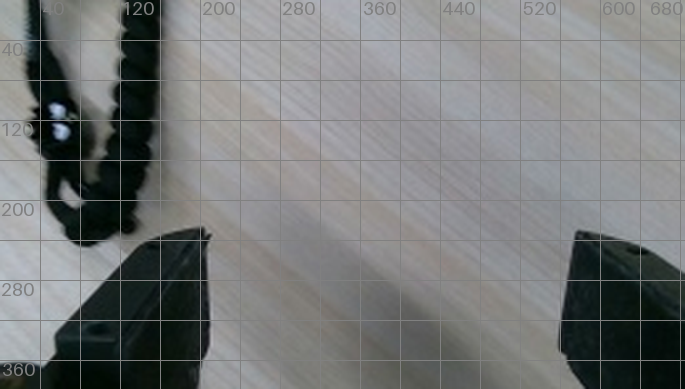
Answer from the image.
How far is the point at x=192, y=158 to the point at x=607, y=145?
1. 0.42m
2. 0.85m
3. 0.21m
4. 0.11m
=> 4
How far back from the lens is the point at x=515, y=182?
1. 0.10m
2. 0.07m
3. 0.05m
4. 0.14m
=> 4
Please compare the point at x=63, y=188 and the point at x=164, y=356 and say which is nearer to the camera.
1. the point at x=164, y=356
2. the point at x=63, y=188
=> 1
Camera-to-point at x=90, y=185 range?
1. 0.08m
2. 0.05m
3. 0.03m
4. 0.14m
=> 4
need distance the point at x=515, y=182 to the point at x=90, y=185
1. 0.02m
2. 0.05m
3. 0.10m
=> 3
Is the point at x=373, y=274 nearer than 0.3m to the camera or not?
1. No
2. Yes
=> 2
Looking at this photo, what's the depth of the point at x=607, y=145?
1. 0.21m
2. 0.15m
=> 2
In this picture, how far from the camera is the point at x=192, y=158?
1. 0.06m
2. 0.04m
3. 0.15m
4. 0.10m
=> 3
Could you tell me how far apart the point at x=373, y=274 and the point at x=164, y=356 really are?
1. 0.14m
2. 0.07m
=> 2
